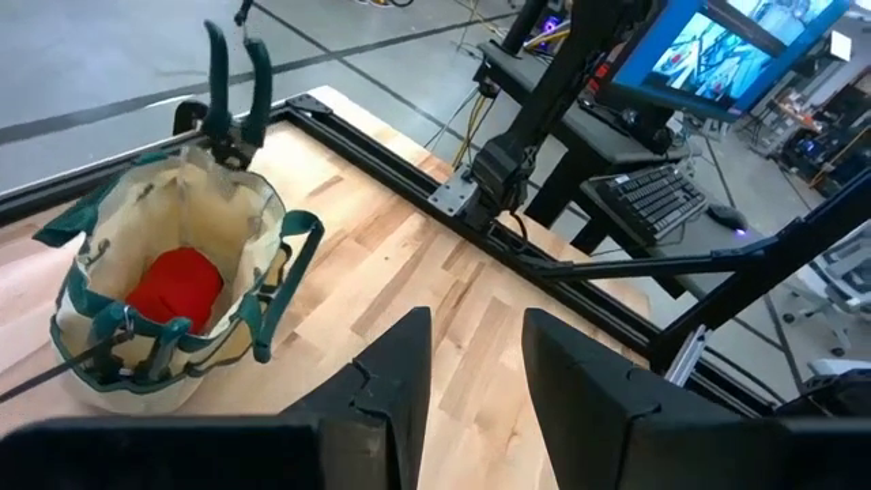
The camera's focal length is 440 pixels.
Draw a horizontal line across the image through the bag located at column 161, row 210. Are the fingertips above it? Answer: no
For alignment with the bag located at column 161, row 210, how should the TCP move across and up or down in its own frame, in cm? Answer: left 25.6 cm, then down 4.4 cm
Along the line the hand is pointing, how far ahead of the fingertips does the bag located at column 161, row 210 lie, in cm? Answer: 27.6 cm
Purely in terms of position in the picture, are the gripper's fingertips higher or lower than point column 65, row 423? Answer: higher
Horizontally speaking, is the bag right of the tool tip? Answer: no
